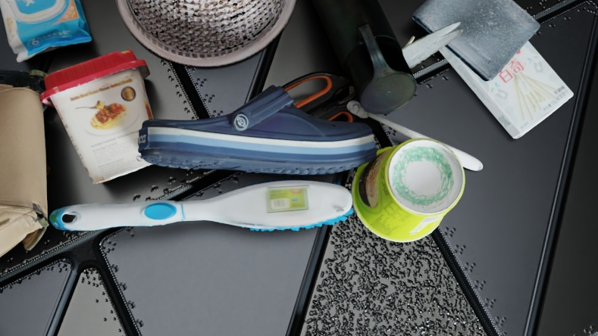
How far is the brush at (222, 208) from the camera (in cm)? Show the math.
Opposite edges: (54, 210), (353, 206)
Physical size across the view: about 31.9 cm
Size in the image = sqrt((353 - 54)^2 + (210 - 206)^2) = 299 px
Focal length: about 700 px
Depth = focal length * physical size / size in the image = 700 * 31.9 / 299 = 74.7 cm
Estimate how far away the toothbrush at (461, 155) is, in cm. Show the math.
Opposite edges: (347, 104), (482, 168)
Physical size across the view: about 17.0 cm
Size in the image = sqrt((482 - 347)^2 + (168 - 104)^2) = 149 px
Depth = focal length * physical size / size in the image = 700 * 17.0 / 149 = 79.9 cm
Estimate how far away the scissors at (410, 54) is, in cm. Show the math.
Opposite edges: (288, 89), (460, 30)
Physical size across the view: about 20.6 cm
Size in the image = sqrt((460 - 288)^2 + (89 - 30)^2) = 182 px
Depth = focal length * physical size / size in the image = 700 * 20.6 / 182 = 79.2 cm
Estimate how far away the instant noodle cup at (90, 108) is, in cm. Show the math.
Opposite edges: (86, 60), (127, 174)
Physical size across the view: about 13.3 cm
Size in the image = sqrt((127 - 86)^2 + (174 - 60)^2) = 121 px
Depth = focal length * physical size / size in the image = 700 * 13.3 / 121 = 76.9 cm
